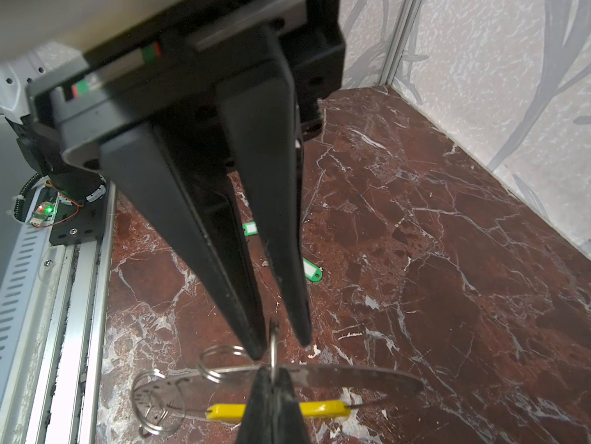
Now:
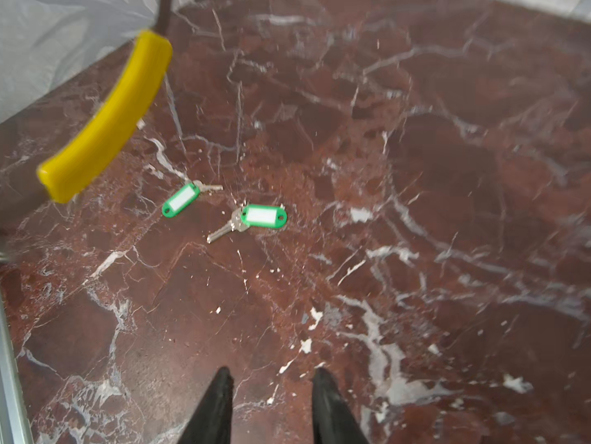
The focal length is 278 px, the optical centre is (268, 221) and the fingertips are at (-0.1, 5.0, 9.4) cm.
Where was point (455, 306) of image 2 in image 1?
[410, 394]
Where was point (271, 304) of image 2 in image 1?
[289, 327]
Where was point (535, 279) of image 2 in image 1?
[470, 407]
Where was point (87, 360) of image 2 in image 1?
[156, 297]
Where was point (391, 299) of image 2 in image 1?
[369, 367]
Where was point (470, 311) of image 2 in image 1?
[419, 403]
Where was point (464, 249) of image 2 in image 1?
[431, 363]
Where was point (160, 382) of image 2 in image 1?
[198, 336]
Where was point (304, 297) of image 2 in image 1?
[312, 335]
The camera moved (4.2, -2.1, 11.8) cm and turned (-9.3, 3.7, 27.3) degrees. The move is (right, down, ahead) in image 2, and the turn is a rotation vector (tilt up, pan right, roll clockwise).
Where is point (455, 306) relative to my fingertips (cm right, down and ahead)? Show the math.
In image 1: (410, 394)
Lens distortion: small, but non-square pixels can throw off triangulation
Depth by eye ≈ 21.8 cm
Right of the camera ≈ 14.7 cm
Down from the camera ≈ 6.2 cm
Offset = (right, down, depth) − fingertips = (14.7, 6.2, 21.8) − (-0.1, 5.0, 9.4) = (14.8, 1.2, 12.4) cm
Between the fingers? no
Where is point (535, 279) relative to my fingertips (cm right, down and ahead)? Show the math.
In image 1: (470, 407)
Lens distortion: small, but non-square pixels can throw off triangulation
Depth by eye ≈ 21.6 cm
Right of the camera ≈ 20.8 cm
Down from the camera ≈ 4.2 cm
Offset = (right, down, depth) − fingertips = (20.8, 4.2, 21.6) − (-0.1, 5.0, 9.4) = (20.9, -0.8, 12.2) cm
Between the fingers? no
